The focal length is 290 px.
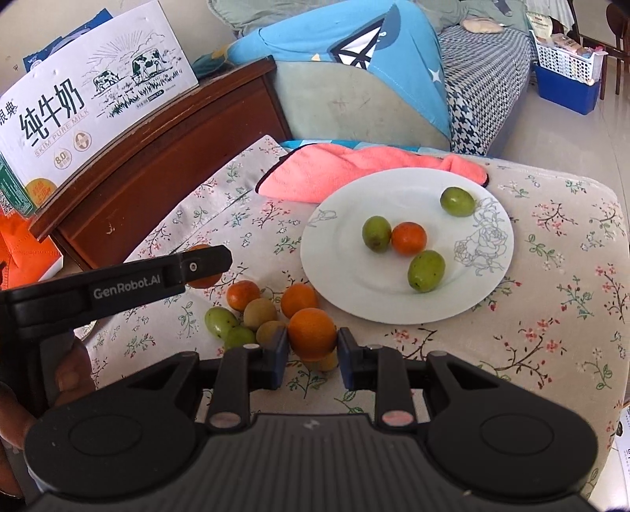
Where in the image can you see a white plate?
(354, 283)

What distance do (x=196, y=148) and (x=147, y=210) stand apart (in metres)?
0.126

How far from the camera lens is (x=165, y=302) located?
32.0 centimetres

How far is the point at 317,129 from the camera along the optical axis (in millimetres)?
520

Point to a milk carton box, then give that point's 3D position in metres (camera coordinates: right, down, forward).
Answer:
(90, 102), at (-0.340, -0.239, 0.303)

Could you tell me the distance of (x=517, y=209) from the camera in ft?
0.843

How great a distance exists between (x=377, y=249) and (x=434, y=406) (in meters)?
0.194

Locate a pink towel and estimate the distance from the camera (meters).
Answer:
(354, 168), 0.355 meters

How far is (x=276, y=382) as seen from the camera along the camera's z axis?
9.3 cm

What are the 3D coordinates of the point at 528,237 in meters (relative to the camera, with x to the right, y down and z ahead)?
(0.207, -0.019, 0.229)

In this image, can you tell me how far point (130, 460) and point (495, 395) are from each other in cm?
8.3

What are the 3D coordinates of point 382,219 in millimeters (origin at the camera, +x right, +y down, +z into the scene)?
(61, -33, 260)

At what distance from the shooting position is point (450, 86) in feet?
1.250

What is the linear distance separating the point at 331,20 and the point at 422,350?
1.442 ft

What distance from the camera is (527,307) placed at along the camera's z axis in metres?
0.187

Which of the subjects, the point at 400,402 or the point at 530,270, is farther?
the point at 530,270

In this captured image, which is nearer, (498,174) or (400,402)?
(400,402)

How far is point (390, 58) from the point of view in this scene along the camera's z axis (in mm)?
326

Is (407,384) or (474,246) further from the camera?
(474,246)

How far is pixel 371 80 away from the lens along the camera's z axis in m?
0.373
